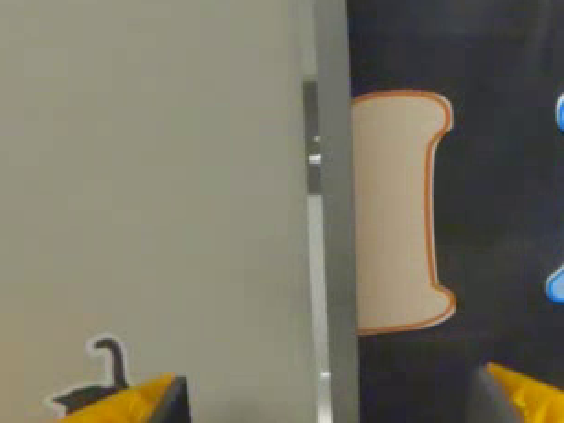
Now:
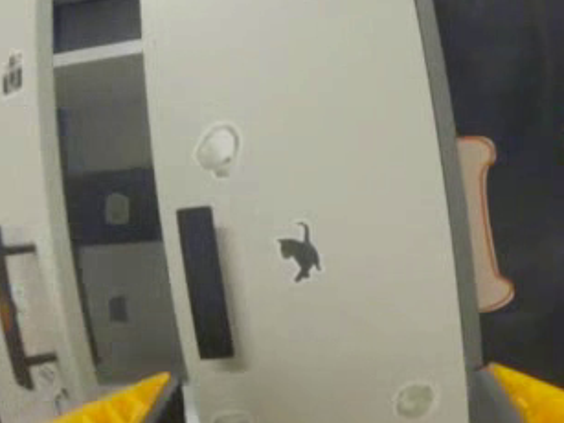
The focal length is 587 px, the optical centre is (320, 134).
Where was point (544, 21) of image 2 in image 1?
out of view
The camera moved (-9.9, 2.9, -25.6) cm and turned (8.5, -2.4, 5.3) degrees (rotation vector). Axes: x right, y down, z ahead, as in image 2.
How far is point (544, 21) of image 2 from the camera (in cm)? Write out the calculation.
In image 1: out of view, so can't triangulate
Estimated depth ≈ 91.3 cm
